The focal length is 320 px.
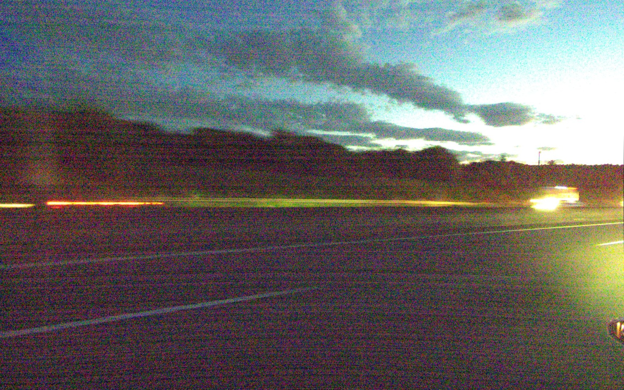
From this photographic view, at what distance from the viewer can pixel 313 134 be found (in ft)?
162

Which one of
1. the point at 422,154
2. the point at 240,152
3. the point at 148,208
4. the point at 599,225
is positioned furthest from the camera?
the point at 422,154

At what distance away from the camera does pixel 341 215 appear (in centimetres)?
1158

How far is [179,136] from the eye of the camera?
38578 millimetres

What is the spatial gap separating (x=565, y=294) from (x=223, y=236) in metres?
7.78

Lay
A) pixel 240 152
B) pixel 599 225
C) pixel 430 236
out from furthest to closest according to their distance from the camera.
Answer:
1. pixel 240 152
2. pixel 599 225
3. pixel 430 236

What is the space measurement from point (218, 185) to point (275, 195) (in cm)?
612

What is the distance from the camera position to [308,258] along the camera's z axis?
290 inches

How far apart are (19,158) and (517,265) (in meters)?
34.2

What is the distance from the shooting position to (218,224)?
30.4 ft

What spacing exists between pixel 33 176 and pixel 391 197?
37.1 metres

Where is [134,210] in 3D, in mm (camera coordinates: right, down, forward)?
(-4938, 337, 8777)

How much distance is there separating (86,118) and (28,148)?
5545 mm

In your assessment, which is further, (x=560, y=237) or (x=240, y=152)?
(x=240, y=152)

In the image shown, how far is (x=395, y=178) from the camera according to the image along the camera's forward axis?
5014cm

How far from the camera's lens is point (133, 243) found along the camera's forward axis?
802cm

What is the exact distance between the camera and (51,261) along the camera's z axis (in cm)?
646

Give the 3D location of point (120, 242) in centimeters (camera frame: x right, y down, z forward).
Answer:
(-475, 107, 785)

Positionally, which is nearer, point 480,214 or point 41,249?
point 41,249

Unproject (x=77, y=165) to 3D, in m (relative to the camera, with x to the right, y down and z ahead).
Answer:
(-21.03, -2.75, 28.37)

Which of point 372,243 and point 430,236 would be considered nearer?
point 372,243

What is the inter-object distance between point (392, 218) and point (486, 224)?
262 inches

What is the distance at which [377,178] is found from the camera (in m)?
48.2
